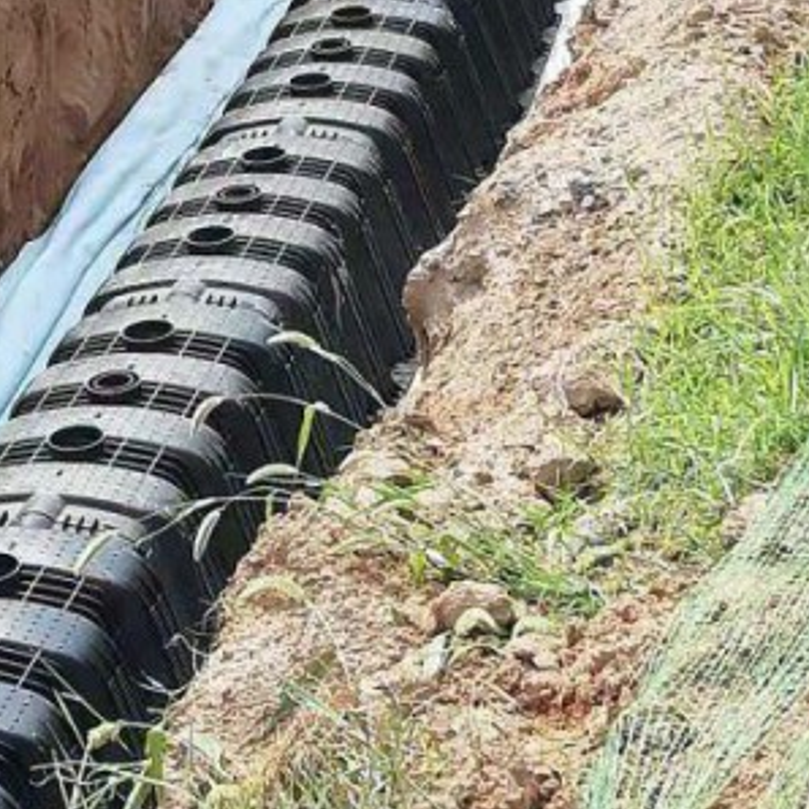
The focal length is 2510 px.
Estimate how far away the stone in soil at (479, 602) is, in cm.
396.9
